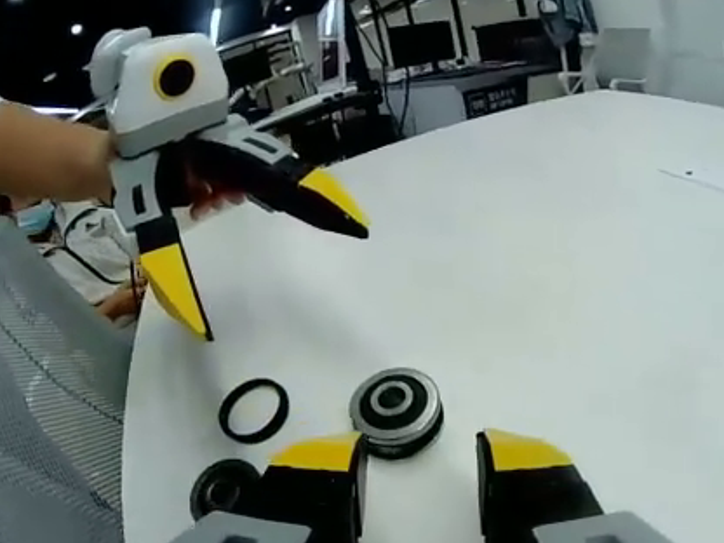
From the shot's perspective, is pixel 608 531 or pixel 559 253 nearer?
pixel 608 531

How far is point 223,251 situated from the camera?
1.417 ft

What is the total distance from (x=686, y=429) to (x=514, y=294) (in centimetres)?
13.9

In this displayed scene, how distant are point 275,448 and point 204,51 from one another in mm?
222

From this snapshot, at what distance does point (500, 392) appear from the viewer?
0.164 metres

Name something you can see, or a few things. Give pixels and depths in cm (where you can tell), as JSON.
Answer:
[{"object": "ring", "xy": [251, 409]}, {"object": "wheel", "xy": [395, 409], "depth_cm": 15.3}]

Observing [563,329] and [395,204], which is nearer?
[563,329]

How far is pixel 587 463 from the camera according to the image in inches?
4.55

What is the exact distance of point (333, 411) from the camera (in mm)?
186

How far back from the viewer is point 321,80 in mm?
844

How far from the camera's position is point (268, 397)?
0.674ft

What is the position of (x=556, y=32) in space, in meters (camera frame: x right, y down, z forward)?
(1.094, -1.410, 1.598)

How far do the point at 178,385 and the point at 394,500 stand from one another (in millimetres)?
179

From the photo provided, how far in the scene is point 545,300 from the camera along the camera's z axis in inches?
8.22

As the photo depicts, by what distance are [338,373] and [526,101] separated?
7.193ft

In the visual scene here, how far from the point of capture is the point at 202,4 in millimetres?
3042

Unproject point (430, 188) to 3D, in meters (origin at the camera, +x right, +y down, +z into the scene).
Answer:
(0.080, -0.097, 0.420)

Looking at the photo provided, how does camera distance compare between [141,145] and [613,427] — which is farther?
[141,145]
